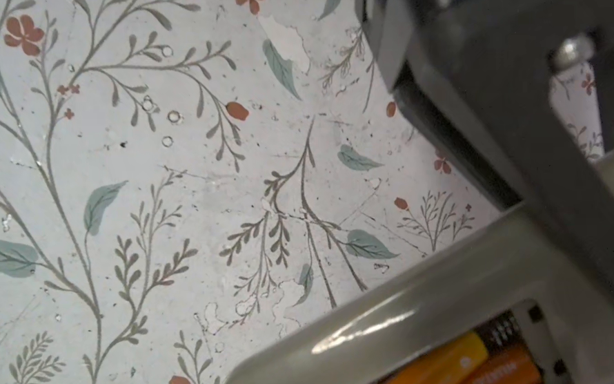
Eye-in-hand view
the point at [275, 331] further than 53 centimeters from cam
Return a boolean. false
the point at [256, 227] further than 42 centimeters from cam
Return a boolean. false
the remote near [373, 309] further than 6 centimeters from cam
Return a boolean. true
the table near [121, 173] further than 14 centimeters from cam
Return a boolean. true
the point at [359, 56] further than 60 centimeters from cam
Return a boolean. false
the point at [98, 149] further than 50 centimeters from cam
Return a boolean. false
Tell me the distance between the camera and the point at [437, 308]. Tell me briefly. Close to 9.0 centimeters.
